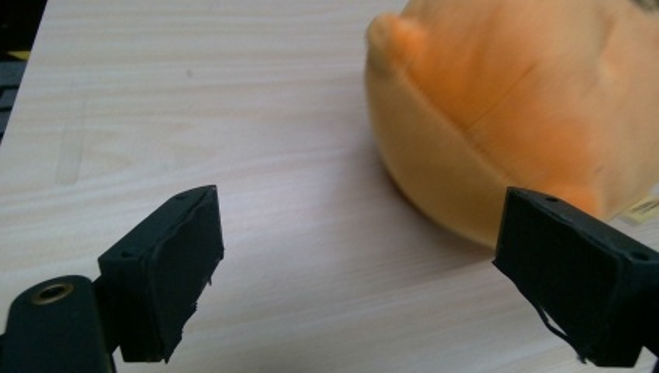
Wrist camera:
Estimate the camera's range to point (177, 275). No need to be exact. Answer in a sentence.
The distance from the camera to point (177, 275) comes out to 7 cm.
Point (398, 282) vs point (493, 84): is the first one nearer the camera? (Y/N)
N
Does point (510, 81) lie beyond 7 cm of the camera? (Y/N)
Y
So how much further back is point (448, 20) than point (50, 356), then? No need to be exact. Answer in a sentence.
Compared with point (50, 356), point (448, 20) is farther from the lens by 7 cm.
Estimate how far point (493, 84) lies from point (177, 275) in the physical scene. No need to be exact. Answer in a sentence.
Measured point to point, point (177, 275) and point (493, 84) are 11 cm apart.
